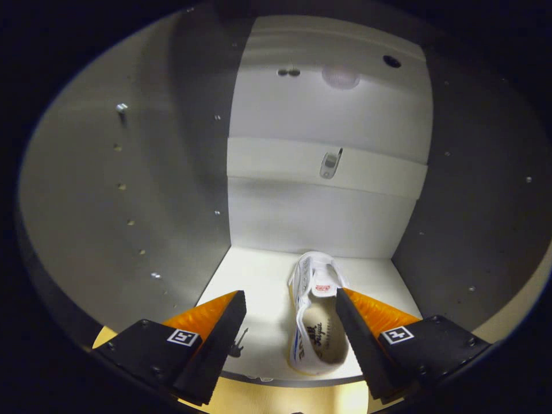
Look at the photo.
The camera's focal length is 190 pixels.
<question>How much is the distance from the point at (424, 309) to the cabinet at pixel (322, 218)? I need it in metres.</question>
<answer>0.254</answer>
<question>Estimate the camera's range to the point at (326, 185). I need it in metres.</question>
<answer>0.294</answer>
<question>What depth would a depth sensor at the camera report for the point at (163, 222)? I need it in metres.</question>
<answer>0.162</answer>
